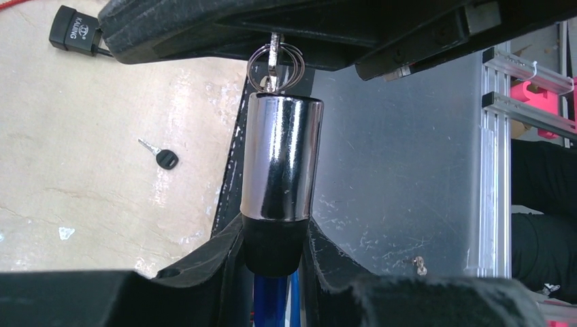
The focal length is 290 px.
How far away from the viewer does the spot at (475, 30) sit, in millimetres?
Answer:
72 millimetres
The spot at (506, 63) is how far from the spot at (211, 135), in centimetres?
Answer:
68.1 centimetres
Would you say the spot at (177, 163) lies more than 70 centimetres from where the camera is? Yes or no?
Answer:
no
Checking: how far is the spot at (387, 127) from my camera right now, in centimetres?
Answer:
55.4 centimetres
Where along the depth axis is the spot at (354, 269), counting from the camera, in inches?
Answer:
2.9 inches
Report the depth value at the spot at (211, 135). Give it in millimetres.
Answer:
453 millimetres
